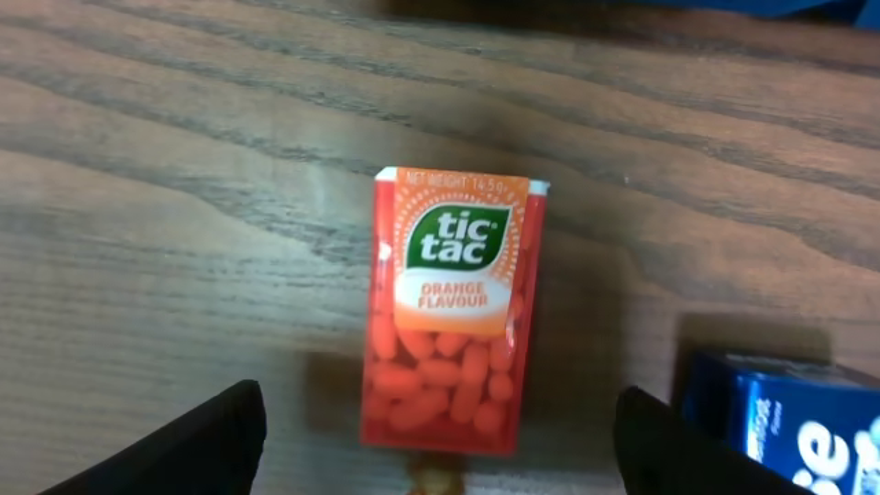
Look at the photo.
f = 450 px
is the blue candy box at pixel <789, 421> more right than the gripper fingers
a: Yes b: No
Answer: a
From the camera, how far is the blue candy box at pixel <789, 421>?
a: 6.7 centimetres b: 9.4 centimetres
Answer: b
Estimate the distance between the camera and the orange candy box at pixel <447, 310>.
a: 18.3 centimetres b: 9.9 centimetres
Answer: b
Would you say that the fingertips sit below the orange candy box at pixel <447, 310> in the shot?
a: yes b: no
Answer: a
